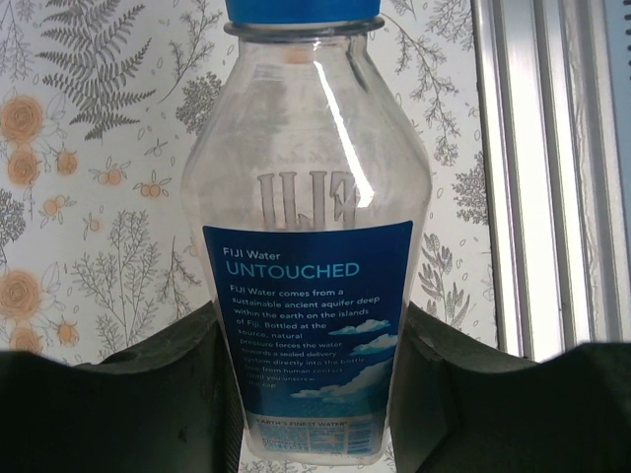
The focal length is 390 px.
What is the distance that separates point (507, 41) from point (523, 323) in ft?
0.686

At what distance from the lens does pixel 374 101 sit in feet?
0.255

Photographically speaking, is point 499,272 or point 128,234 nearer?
point 499,272

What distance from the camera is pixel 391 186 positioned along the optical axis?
76mm

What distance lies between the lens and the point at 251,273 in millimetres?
78

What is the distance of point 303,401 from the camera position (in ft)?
0.328

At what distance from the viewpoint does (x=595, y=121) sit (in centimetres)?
27.7

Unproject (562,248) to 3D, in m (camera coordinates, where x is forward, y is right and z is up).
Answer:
(0.277, 0.182, -0.008)

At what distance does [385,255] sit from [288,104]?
0.035 metres

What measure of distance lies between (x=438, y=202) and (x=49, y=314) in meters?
0.323

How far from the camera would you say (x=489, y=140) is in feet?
0.934

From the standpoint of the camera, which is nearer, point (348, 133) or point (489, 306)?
point (348, 133)

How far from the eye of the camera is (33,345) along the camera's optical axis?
1.030 feet

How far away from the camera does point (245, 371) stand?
9.6 centimetres

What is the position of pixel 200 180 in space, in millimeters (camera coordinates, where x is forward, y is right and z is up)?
(78, -23, 11)

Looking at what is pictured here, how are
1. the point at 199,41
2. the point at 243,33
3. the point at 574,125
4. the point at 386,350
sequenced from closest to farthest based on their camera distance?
the point at 243,33 < the point at 386,350 < the point at 574,125 < the point at 199,41

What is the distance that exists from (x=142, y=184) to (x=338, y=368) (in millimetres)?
270
